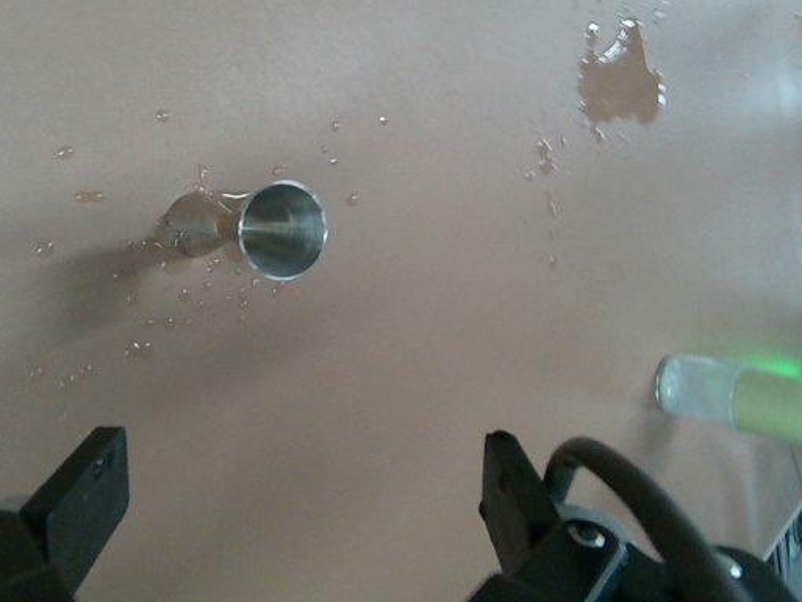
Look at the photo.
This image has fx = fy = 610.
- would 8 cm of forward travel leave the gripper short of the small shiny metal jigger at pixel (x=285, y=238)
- Yes
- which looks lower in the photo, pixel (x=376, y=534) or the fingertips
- Pixel (x=376, y=534)
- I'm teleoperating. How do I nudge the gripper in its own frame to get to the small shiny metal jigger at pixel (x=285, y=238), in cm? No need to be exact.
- Left: 2 cm, up: 5 cm, forward: 15 cm
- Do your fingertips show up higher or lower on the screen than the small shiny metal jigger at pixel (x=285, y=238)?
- Lower
